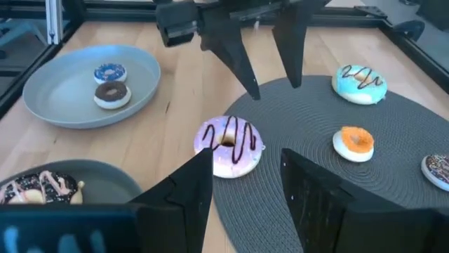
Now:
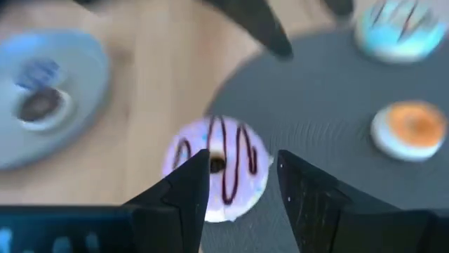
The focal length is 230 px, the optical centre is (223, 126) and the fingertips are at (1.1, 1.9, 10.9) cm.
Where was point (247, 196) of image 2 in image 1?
[248, 161]
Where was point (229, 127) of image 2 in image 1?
[240, 121]
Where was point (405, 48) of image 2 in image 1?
[361, 95]
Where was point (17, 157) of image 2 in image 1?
[89, 122]
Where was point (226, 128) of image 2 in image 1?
[238, 122]
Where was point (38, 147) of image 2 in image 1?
[104, 118]
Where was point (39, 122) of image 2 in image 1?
[108, 103]
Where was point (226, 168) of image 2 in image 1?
[235, 144]
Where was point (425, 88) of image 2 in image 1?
[371, 122]
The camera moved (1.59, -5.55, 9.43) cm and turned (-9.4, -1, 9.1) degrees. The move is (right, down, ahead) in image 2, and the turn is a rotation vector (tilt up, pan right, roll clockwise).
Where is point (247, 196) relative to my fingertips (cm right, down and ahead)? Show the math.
Match in image 1: (248, 161)
Lens distortion: small
Corrected for the turn = (248, 161) rotated by (9.4, 1, -9.1) degrees = (254, 119)
Parallax in y = 119 − 196 = -77 px
Pixels from centre = 119 − 126 = -7 px
Depth = (focal length × move down − pixels from centre × move ahead) / parallax = (230 × (-5.55) − (-7) × 9.43) / (-77) = (-1276.5 − (-66.01)) / (-77) = -1210.49 / (-77) = 15.7 cm
Right of the camera = (x − centre x) × depth / focal length = (247 − 223) × 15.7 / 230 = 1.6 cm
Down from the camera = (y − centre y) × depth / focal length = (196 − 126) × 15.7 / 230 = 4.8 cm
From the fingertips = (right, down, depth) − fingertips = (1.6, 4.8, 15.7) − (1.1, 1.9, 10.9) = (0.5, 2.9, 4.8) cm
Would closing now pinch that exact spot? no
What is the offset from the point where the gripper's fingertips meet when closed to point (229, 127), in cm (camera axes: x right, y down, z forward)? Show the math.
Match in image 1: (240, 121)
Lens distortion: small
Corrected for the turn = (240, 121) rotated by (9.4, 1, -9.1) degrees = (240, 80)
Parallax in y = 80 − 127 = -47 px
Pixels from centre = 80 − 126 = -46 px
Depth = (focal length × move down − pixels from centre × move ahead) / parallax = (230 × (-5.55) − (-46) × 9.43) / (-47) = (-1276.5 − (-433.78)) / (-47) = -842.72 / (-47) = 17.9 cm
Right of the camera = (x − centre x) × depth / focal length = (229 − 223) × 17.9 / 230 = 0.5 cm
Down from the camera = (y − centre y) × depth / focal length = (127 − 126) × 17.9 / 230 = 0.1 cm
From the fingertips = (right, down, depth) − fingertips = (0.5, 0.1, 17.9) − (1.1, 1.9, 10.9) = (-0.6, -1.8, 7.0) cm
Would closing now pinch that exact spot? no
